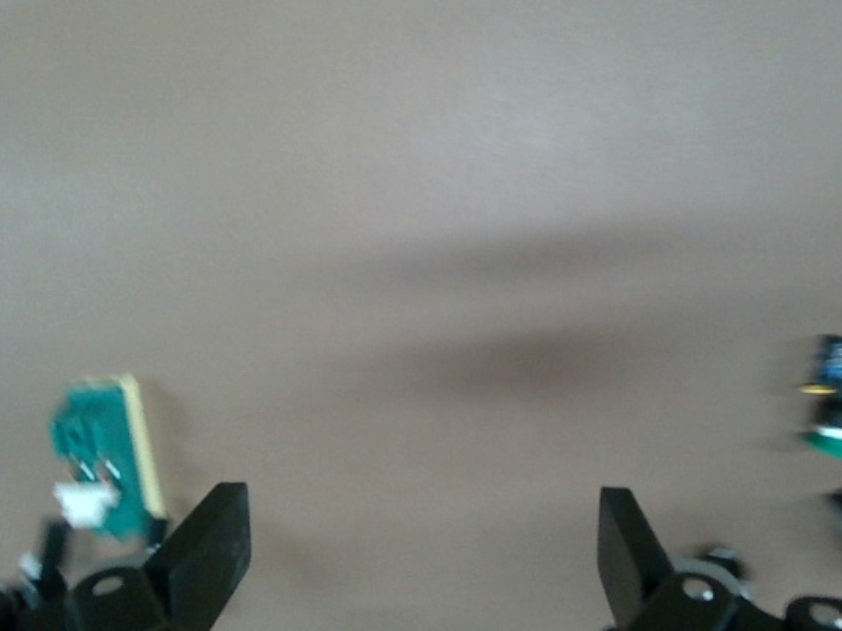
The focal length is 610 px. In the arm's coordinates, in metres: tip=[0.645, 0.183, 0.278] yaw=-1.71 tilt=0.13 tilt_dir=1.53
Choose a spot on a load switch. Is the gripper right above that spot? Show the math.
Load switch: pixel (101, 444)
Where the gripper would land: (501, 313)
Gap right in the image ≈ -0.291 m
Gap up in the image ≈ -0.093 m
Image right, in the arm's axes = (cos(yaw), sin(yaw)) = (cos(-1.71), sin(-1.71)) = (-0.139, -0.990)
Image up, in the arm's axes = (-sin(yaw), cos(yaw)) = (0.990, -0.139)
Move = gap right · image right + gap up · image up = -0.291 · (-0.139, -0.990) + (-0.093) · (0.990, -0.139) = (-0.052, 0.301) m
Target = tip + move = (0.645, 0.183) + (-0.052, 0.301) = (0.593, 0.484) m
Distance to move = √((-0.052)² + 0.301²) = 0.305 m
Lined up (within 0.02 m)? 0.305 ≥ 0.02, so no
